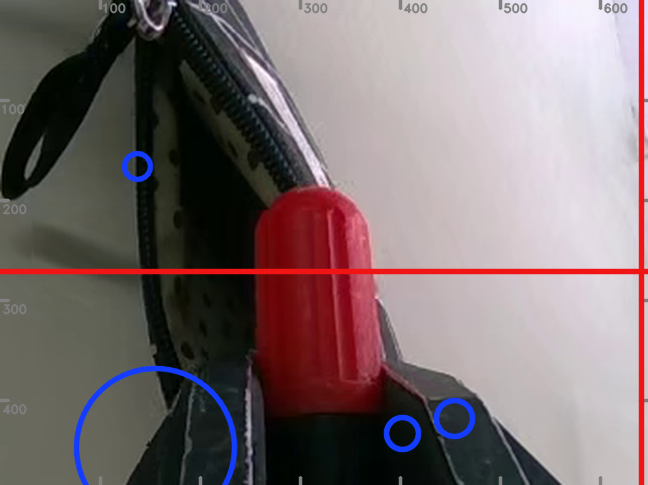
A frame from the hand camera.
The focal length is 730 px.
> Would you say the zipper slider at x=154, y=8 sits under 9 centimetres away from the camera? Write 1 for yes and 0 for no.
0
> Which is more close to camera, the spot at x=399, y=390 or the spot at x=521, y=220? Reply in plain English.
The spot at x=399, y=390, by the look of it.
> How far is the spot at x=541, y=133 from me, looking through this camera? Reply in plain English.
33.6 centimetres or so.
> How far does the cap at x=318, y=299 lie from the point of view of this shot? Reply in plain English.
That's 9.3 centimetres.
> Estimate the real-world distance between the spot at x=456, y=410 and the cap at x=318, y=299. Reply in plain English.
2.4 centimetres or so.
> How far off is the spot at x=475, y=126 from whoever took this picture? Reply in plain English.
It's roughly 31.5 centimetres from the lens.
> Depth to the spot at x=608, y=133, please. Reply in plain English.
The camera is 36.3 centimetres from the spot at x=608, y=133.
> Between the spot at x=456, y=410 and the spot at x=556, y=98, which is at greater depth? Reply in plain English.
It would be the spot at x=556, y=98.
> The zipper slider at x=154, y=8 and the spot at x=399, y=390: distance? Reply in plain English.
That's roughly 8.0 centimetres.
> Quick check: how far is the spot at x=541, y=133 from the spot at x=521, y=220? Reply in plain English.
Close to 5.3 centimetres.
